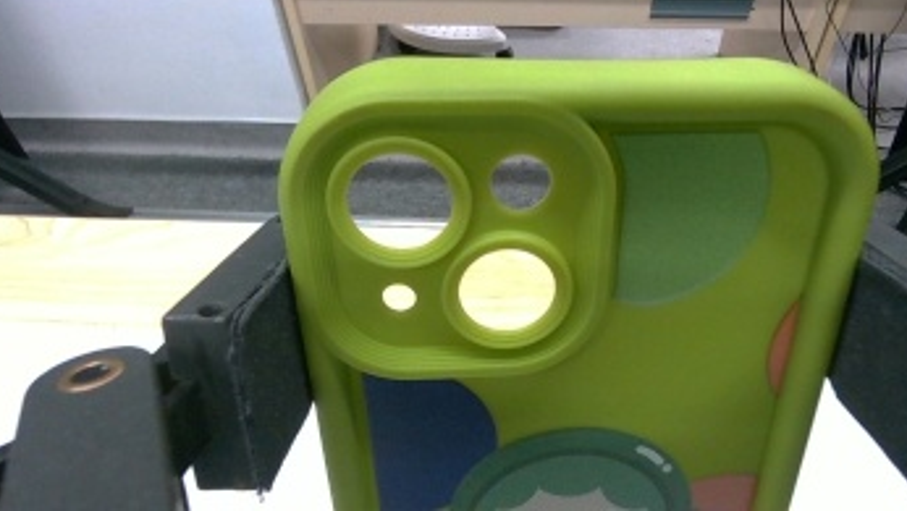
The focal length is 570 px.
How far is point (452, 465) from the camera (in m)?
0.09
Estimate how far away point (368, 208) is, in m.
1.36
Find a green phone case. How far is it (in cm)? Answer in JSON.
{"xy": [578, 302], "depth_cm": 7.6}
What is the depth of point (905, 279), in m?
0.07
